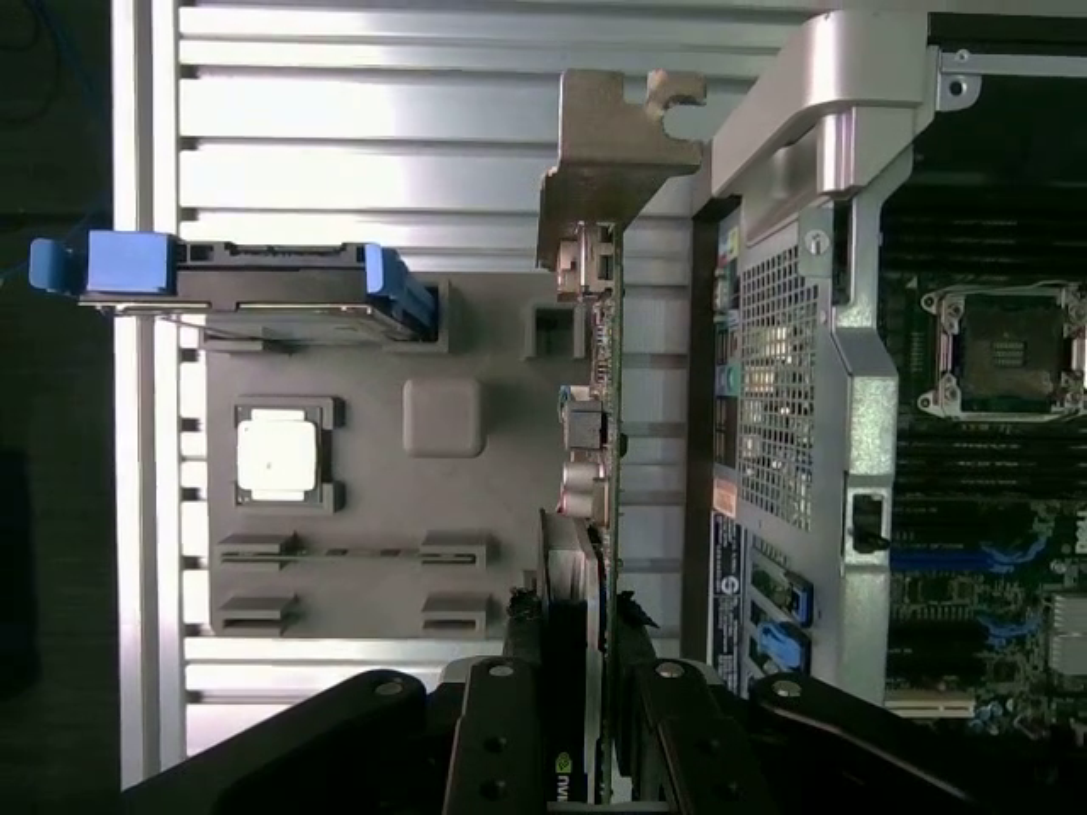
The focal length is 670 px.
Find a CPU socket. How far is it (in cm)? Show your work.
Position in the image: (1009, 340)
Endpoints: (1002, 287), (1002, 420)
Apparent size = 420 - 287 = 133 px
Physical size ≈ 7.4 cm
Distance from the camera = focal length · physical size / apparent size = 670 · 7.4 / 133 = 37.3 cm
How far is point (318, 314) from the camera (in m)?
0.236
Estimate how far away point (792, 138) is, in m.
0.246
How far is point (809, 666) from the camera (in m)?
0.246
